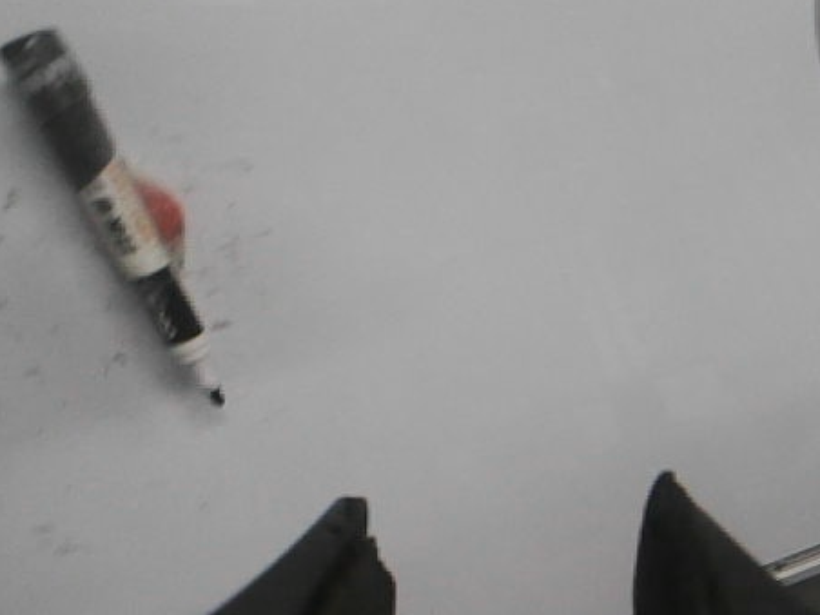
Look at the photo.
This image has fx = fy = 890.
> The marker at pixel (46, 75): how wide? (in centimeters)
1.7 cm.
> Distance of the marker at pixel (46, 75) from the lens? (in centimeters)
26.9 cm.
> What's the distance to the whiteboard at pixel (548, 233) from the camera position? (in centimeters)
36.9 cm.
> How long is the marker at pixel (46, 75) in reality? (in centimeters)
13.0 cm.
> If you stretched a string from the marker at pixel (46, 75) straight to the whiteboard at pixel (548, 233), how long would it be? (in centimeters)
18.7 cm.
